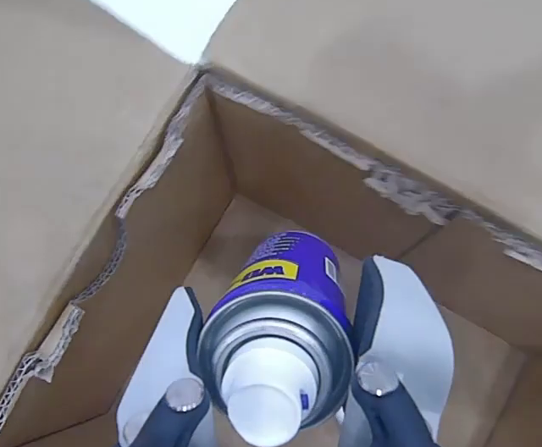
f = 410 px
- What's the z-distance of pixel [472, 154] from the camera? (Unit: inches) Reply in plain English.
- Pixel [472, 154] has a depth from the camera of 8.1 inches.
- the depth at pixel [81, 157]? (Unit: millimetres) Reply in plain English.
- Pixel [81, 157] sits 211 millimetres from the camera.
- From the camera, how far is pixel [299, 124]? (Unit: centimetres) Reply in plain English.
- Relative to the camera, pixel [299, 124] sits at a depth of 21.8 centimetres.
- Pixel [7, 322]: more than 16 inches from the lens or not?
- No
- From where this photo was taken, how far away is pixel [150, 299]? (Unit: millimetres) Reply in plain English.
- The z-distance from the camera to pixel [150, 299] is 301 millimetres.
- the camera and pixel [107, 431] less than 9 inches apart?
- No
